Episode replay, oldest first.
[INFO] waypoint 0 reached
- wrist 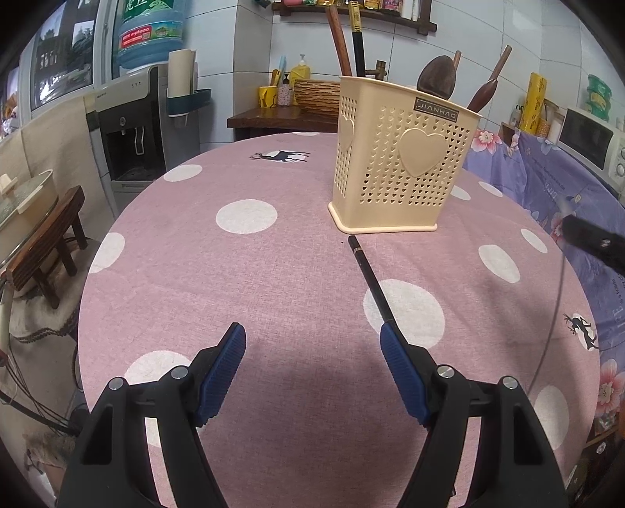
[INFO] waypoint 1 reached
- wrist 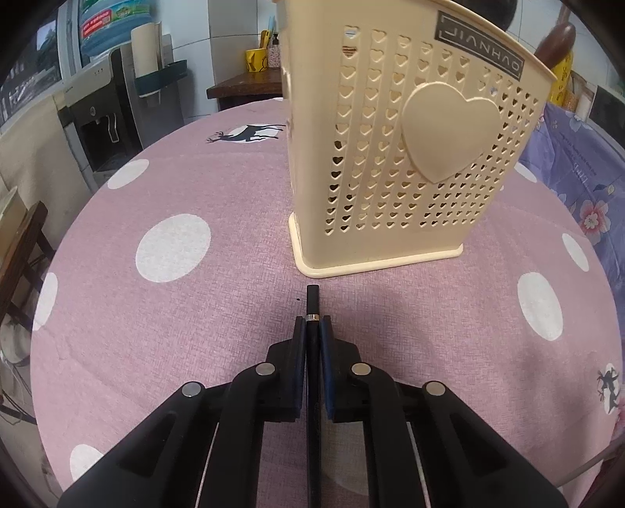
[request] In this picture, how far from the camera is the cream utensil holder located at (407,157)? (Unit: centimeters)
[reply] Maybe 8.8 centimeters.
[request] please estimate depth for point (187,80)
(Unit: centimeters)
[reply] Looks like 56.4 centimeters.
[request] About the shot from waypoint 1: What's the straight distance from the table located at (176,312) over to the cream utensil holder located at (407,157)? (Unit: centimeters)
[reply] Close to 15.3 centimeters.
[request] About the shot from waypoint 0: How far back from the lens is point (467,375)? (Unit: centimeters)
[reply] Depth: 13.8 centimeters.
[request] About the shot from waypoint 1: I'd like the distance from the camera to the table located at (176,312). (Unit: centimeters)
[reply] Looks like 13.1 centimeters.
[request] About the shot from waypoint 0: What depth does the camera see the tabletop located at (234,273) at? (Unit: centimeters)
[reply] Roughly 19.6 centimeters.
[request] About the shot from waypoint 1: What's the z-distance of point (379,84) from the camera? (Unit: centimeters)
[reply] It's about 6.1 centimeters away.
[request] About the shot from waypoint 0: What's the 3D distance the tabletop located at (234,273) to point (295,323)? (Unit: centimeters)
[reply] About 7.1 centimeters.
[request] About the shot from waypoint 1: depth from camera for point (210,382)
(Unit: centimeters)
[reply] It's roughly 10.8 centimeters from the lens.
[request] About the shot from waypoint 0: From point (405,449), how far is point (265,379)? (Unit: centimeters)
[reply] It's about 9.8 centimeters.
